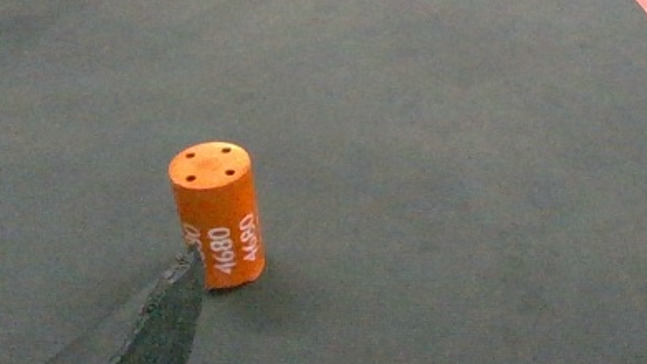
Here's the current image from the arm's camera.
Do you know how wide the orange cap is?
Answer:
about 4.2 centimetres
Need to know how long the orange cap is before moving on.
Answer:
about 8.7 centimetres
